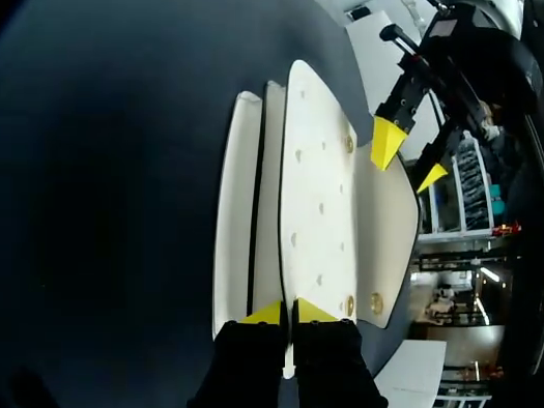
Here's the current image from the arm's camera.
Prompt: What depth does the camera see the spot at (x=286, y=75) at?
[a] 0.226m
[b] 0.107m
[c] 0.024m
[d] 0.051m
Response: a

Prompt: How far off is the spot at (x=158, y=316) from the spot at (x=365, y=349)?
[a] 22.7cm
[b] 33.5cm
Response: b

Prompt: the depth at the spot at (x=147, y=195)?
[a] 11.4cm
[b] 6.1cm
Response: a

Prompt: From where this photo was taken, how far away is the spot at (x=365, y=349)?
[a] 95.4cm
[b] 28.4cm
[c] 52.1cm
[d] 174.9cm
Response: b

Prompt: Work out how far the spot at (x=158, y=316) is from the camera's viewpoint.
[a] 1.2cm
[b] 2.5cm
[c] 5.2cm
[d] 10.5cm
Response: d

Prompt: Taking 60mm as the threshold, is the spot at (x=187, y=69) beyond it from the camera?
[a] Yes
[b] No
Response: a

